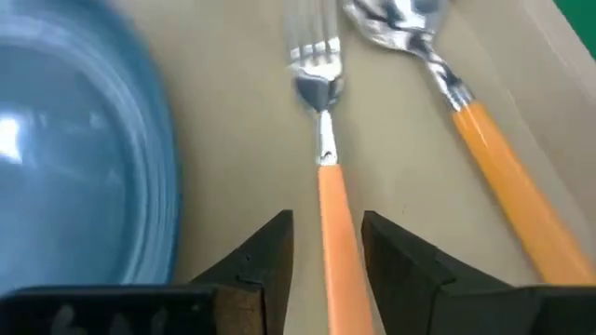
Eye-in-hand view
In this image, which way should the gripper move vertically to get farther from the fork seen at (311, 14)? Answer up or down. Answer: down
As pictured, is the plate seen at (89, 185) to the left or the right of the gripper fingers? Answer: left
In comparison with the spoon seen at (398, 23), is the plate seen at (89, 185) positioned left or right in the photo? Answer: left
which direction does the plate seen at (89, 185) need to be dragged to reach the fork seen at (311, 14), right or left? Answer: right
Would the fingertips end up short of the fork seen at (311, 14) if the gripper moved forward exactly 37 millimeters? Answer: yes
